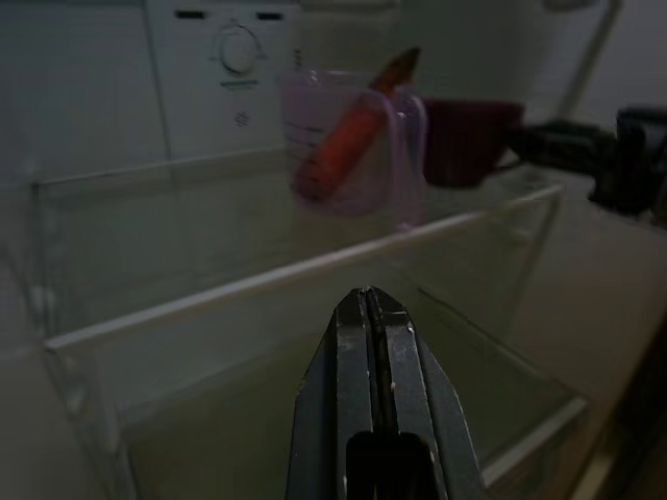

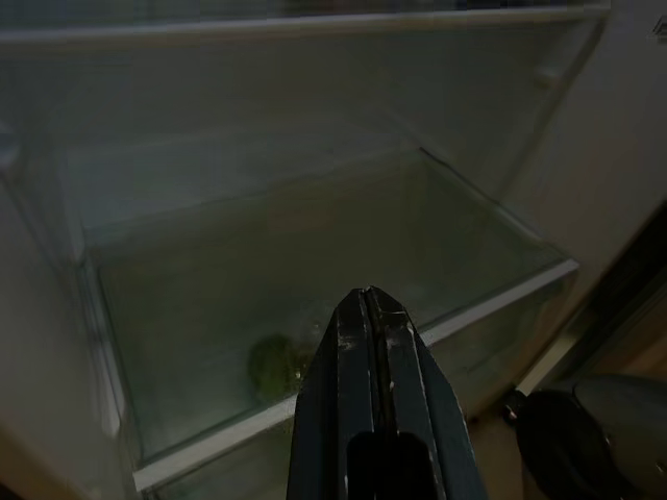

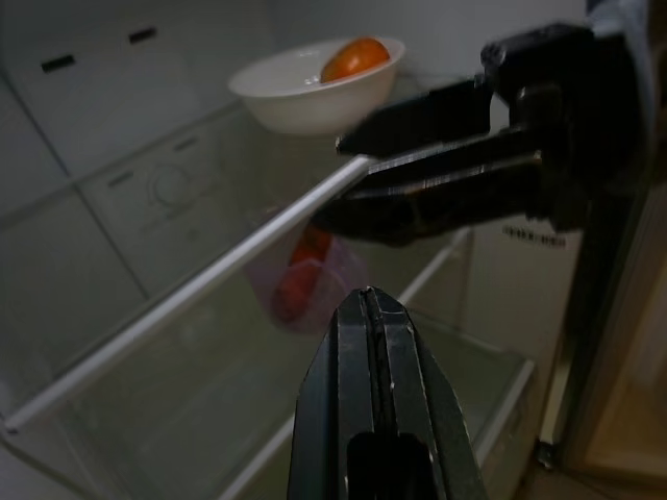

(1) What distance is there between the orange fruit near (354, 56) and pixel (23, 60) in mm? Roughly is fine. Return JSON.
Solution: {"estimate_mm": 313}
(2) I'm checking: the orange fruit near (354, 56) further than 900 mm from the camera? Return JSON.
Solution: {"estimate": false}
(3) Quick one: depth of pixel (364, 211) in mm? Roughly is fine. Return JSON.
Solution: {"estimate_mm": 151}
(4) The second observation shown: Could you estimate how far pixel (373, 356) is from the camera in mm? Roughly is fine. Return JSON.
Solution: {"estimate_mm": 81}
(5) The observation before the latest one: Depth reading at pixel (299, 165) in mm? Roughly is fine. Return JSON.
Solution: {"estimate_mm": 542}
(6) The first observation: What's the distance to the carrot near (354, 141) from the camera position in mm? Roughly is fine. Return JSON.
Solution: {"estimate_mm": 315}
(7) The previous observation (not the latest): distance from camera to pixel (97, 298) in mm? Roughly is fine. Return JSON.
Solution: {"estimate_mm": 335}
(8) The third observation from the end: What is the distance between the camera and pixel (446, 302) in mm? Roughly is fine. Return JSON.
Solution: {"estimate_mm": 606}
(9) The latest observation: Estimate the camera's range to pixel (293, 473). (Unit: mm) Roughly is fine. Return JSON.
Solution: {"estimate_mm": 68}
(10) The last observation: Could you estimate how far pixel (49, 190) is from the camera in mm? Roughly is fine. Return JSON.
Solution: {"estimate_mm": 428}
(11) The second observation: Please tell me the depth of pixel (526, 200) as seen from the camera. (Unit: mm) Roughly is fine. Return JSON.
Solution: {"estimate_mm": 480}
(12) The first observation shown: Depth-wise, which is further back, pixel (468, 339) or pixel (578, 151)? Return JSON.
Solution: {"estimate": "pixel (468, 339)"}
